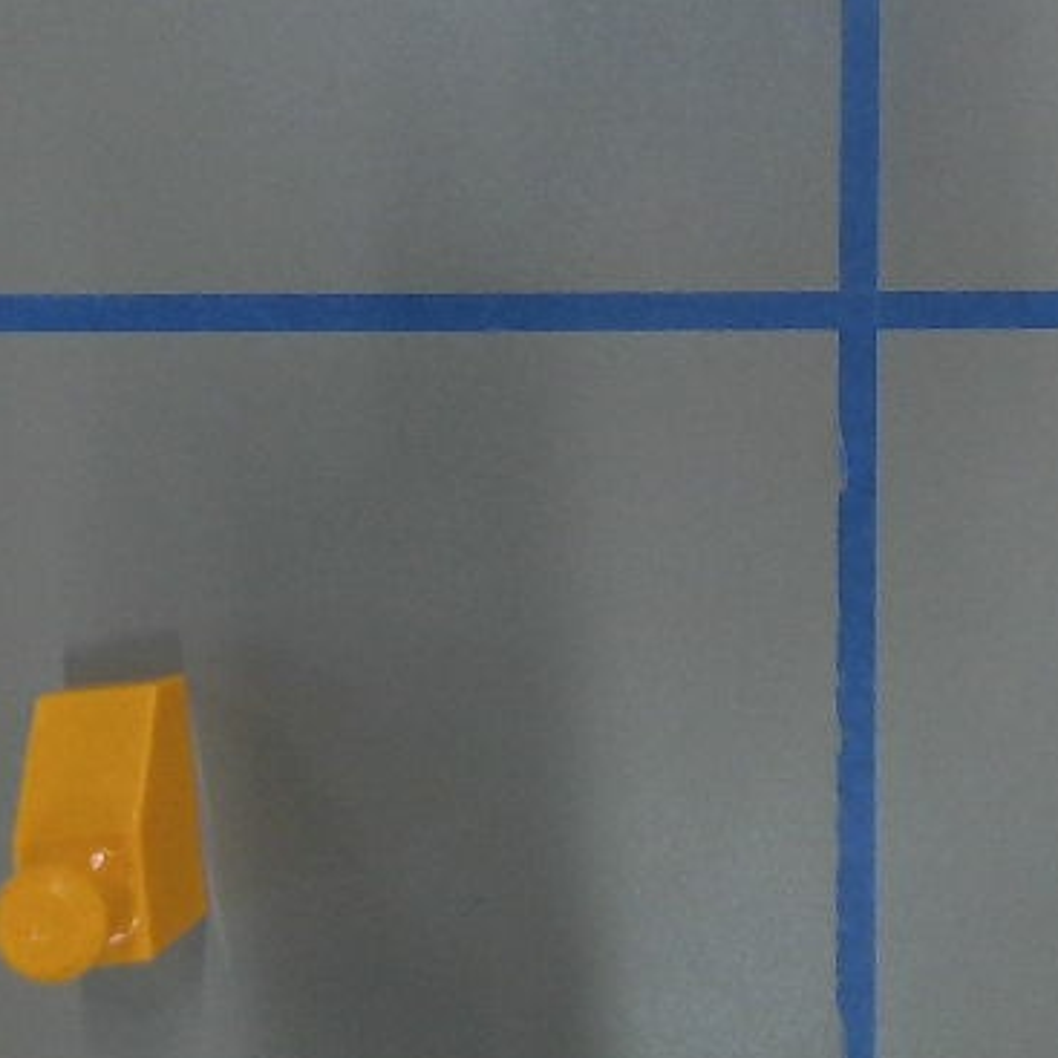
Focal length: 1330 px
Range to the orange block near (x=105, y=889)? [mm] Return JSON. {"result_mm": 305}
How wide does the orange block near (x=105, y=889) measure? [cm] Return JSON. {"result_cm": 4.3}
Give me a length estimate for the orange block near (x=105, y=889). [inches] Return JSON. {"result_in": 2.6}
